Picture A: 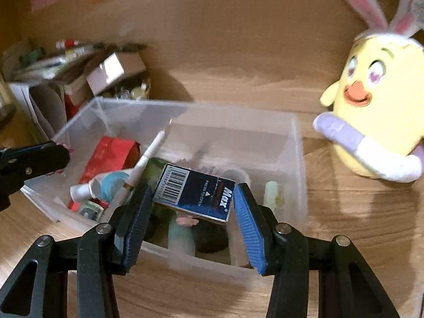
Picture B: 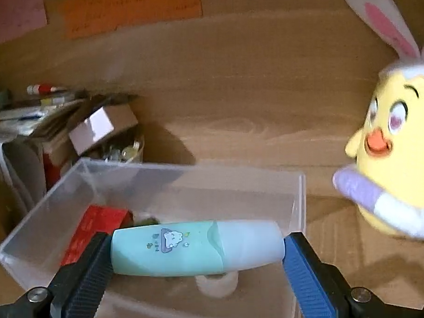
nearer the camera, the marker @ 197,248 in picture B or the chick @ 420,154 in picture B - The marker.
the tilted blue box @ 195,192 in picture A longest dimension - 47 millimetres.
